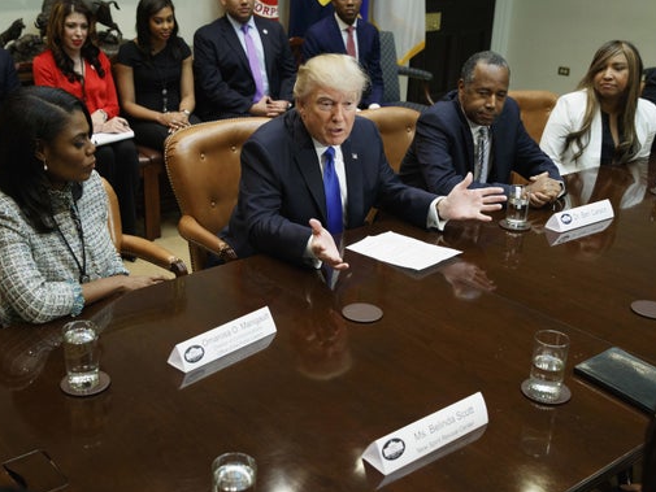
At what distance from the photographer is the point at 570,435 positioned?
1250 millimetres

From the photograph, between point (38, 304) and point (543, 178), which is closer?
point (38, 304)

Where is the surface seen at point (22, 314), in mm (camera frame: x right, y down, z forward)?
(-694, 157, 1651)

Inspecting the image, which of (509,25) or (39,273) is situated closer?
(39,273)

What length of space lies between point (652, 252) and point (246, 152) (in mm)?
1194

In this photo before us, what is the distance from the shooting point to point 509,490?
1109 millimetres

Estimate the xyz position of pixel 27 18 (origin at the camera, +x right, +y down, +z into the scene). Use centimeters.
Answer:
(-174, -132, 421)

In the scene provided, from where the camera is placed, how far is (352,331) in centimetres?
155

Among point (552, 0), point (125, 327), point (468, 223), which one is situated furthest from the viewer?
point (552, 0)

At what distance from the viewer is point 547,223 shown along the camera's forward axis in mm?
2251

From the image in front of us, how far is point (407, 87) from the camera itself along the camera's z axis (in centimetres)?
652

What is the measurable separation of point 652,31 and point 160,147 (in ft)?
14.1

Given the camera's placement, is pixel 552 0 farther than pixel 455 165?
Yes

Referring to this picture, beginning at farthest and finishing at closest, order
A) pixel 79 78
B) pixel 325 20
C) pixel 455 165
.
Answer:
pixel 325 20, pixel 79 78, pixel 455 165

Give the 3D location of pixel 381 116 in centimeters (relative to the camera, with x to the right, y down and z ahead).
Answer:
(22, -54, 306)

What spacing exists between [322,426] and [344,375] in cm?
17

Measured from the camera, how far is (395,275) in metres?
1.84

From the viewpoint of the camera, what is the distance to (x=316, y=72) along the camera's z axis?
6.97 feet

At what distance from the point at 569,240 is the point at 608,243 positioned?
0.35 feet

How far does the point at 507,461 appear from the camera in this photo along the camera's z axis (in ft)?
3.84

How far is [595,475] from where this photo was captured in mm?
1152

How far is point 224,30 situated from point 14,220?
2.94 m

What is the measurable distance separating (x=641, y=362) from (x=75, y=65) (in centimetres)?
338
